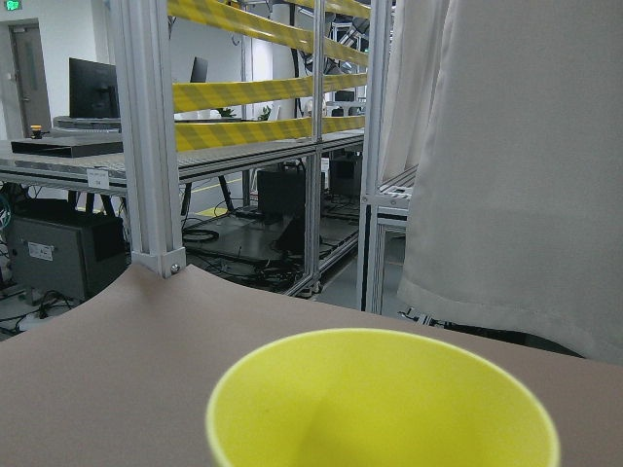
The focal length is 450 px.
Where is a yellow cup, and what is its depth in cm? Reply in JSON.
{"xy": [282, 399], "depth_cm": 18.6}
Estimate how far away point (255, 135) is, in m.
1.703
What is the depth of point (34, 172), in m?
1.341
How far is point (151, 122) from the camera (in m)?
0.348
